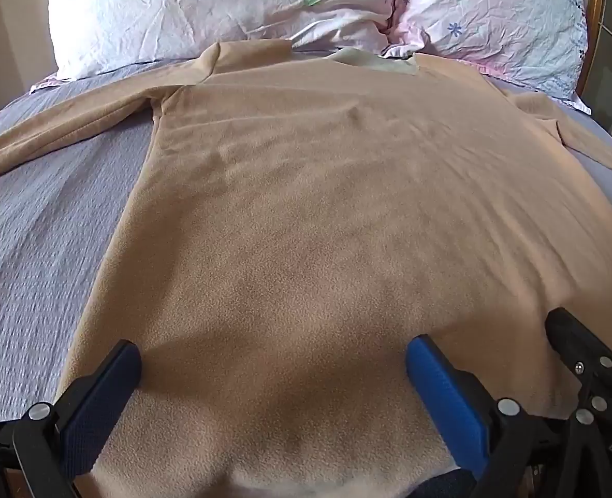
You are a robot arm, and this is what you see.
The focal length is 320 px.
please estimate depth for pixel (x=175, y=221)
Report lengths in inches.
5.9 in.
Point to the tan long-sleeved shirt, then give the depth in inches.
(x=327, y=204), 6.5 in
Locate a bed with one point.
(x=6, y=267)
